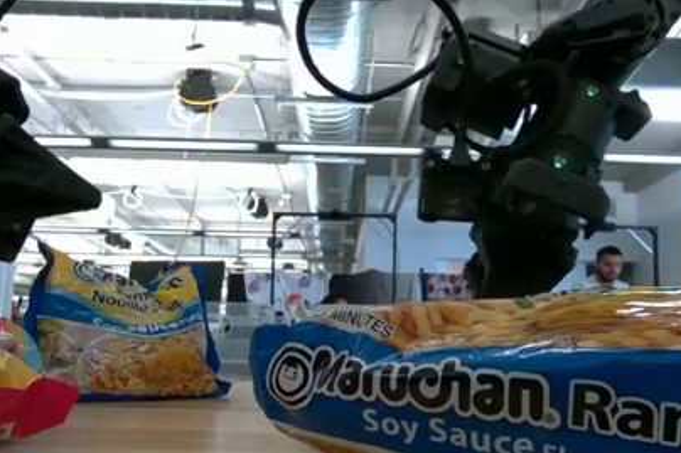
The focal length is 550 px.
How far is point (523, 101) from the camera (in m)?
0.383
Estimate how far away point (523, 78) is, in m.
0.374
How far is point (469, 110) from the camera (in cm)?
38.6
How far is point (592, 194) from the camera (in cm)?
28.7
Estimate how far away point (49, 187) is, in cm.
39.6
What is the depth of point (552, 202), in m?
0.288
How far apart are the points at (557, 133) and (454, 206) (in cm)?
8.1
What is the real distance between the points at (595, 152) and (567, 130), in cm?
2.5
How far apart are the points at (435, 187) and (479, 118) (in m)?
0.065
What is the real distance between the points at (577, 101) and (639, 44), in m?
0.056
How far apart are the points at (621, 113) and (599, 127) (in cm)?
3.2
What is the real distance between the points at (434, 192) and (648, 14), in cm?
18.2
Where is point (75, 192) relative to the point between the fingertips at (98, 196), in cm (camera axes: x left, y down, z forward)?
1.2, 0.0, -1.2
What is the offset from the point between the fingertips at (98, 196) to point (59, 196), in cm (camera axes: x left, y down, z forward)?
2.0, 0.3, -1.7
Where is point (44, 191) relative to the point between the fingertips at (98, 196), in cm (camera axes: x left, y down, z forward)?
2.8, 0.1, -2.3
